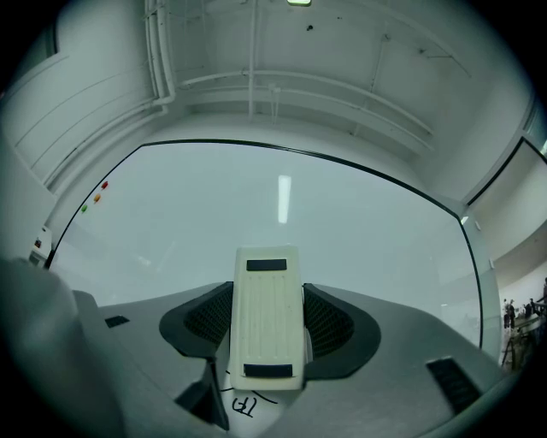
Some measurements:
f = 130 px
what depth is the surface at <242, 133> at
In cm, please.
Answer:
113.0
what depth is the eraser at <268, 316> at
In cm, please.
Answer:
7.7
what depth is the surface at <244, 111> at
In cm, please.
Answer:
159.7
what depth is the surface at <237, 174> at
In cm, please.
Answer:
21.1
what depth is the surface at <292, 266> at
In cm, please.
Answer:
9.4
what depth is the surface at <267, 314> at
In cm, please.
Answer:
7.8
